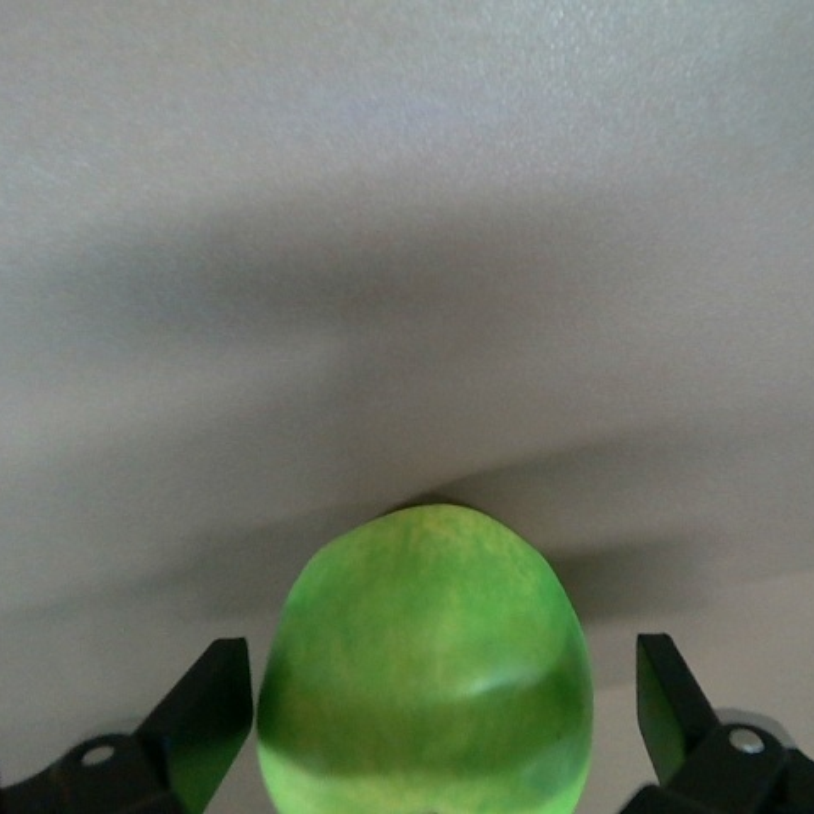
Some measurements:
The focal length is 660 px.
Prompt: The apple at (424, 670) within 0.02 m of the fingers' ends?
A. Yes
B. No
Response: B. No

